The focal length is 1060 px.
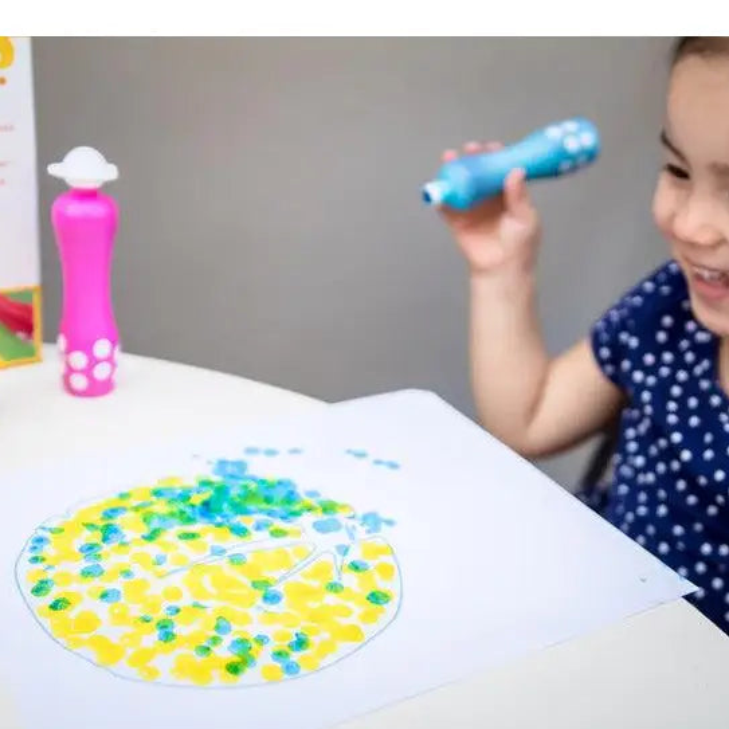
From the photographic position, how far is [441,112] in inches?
36.7

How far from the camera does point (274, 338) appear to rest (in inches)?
37.7

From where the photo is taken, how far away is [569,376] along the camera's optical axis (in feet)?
2.66

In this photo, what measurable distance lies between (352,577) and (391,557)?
0.08ft

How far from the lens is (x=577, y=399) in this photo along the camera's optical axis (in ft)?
2.65

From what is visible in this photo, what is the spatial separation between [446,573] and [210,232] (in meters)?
0.47

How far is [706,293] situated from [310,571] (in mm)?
315

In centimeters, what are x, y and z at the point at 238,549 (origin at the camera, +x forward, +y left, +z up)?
(51, 6, -9)

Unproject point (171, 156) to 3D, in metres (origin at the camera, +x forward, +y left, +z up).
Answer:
(0.85, 0.15, 0.17)

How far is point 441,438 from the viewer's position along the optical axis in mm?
632

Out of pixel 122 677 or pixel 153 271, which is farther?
pixel 153 271

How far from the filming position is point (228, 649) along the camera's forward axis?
44 centimetres

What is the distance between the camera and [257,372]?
96 centimetres

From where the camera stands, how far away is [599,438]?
3.10 feet

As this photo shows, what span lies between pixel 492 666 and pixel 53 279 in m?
0.54

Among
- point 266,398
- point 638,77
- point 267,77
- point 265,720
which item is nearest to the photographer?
point 265,720

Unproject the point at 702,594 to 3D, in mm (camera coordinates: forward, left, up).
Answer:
(692, -220, -149)

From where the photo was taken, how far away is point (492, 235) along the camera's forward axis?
78 centimetres

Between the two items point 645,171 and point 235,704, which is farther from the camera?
point 645,171

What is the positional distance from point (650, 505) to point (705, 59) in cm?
30

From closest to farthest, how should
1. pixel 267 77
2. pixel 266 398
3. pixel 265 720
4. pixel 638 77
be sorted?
pixel 265 720 → pixel 266 398 → pixel 267 77 → pixel 638 77

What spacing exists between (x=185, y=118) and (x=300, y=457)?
36 centimetres

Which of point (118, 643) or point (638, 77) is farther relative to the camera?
point (638, 77)
